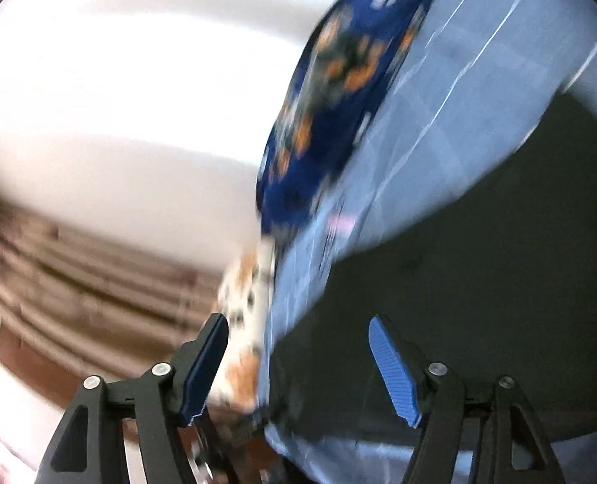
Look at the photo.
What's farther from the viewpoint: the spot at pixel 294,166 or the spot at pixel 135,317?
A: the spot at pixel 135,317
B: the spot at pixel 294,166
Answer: A: the spot at pixel 135,317
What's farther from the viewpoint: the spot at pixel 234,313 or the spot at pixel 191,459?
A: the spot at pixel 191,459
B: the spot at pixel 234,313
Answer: B: the spot at pixel 234,313
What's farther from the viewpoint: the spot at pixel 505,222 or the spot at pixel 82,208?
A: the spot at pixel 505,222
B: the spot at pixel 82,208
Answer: B: the spot at pixel 82,208
